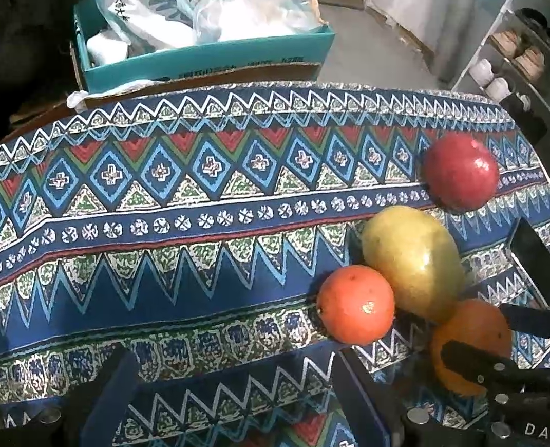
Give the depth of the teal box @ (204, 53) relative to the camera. 33.8 cm
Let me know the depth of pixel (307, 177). 24.2 cm
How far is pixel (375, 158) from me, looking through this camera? 27.1 cm
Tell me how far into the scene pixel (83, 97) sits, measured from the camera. 30.6 cm
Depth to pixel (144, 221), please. 18.5 cm
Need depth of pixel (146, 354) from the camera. 14.4 cm
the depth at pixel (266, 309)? 18.5 cm
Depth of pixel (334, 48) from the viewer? 110.6 cm
